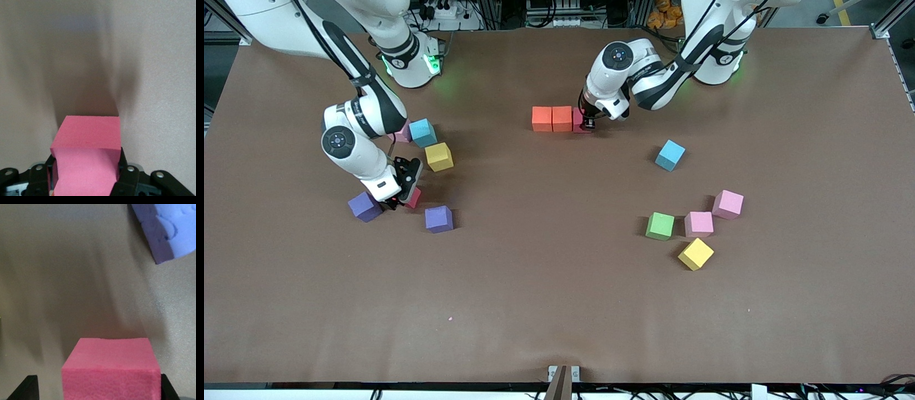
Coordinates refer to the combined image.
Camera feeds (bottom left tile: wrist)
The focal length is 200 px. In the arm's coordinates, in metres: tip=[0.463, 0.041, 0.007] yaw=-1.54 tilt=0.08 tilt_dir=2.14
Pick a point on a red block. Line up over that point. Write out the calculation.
Red block: pixel (112, 381)
Spot straight below the gripper: (97, 377)
Gap right in the picture ≈ 0.014 m
Gap up in the picture ≈ 0.021 m, ignoring height (the point only appears below the landing spot because of the viewpoint)
Picture right, in the arm's axes = (cos(yaw), sin(yaw)) = (cos(-1.54), sin(-1.54)) = (0.031, -1.000)
Picture up, in the arm's axes = (-sin(yaw), cos(yaw)) = (1.000, 0.031)
Move = gap right × picture right + gap up × picture up = 0.014 × (0.031, -1.000) + 0.021 × (1.000, 0.031) = (0.021, -0.013) m
New position = tip + move = (0.463, 0.041) + (0.021, -0.013) = (0.484, 0.028) m
Distance to move = √(0.021² + (-0.013)²) = 0.025 m
Lined up already (within 0.02 m)? 0.025 ≥ 0.02, so no
